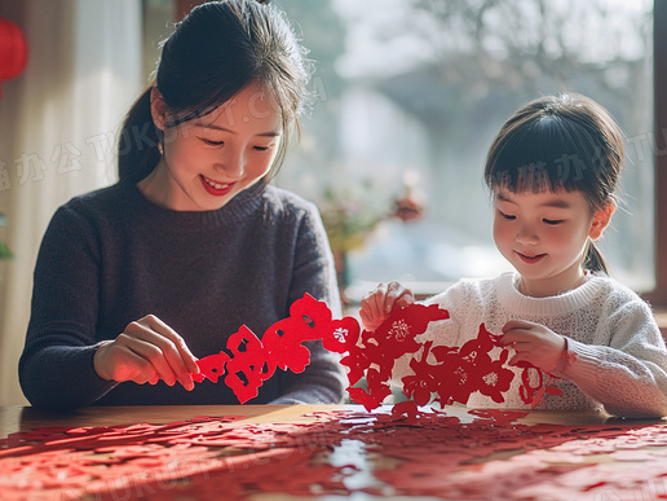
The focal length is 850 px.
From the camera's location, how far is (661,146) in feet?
7.79

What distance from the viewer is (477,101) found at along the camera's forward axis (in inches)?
103

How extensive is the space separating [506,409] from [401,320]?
19 cm

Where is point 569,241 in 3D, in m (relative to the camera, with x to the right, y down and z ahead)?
(0.34, -0.01, 1.23)

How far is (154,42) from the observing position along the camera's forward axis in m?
2.62

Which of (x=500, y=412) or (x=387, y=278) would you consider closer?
(x=500, y=412)

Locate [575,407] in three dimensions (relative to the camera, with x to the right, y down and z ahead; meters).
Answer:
(0.37, 0.24, 1.30)

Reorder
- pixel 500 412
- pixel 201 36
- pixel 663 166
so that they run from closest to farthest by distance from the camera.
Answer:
pixel 500 412, pixel 201 36, pixel 663 166

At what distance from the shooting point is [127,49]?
2505 mm

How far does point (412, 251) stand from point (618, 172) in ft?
4.62

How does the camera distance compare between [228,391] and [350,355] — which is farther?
[228,391]

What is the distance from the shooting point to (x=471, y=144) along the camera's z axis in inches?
104

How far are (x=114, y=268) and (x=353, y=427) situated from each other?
588mm

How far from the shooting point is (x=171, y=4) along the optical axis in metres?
2.62

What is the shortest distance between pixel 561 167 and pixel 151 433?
0.68 m

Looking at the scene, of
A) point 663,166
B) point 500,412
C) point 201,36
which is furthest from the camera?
point 663,166

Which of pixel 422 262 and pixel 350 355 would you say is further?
pixel 422 262

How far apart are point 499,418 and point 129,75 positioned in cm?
179

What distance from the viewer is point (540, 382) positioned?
1185 millimetres

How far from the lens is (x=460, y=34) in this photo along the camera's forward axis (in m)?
2.60

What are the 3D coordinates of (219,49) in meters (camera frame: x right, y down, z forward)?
(-0.18, -0.31, 1.34)

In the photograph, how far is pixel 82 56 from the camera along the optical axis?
2456mm

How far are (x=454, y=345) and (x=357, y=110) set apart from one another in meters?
1.45
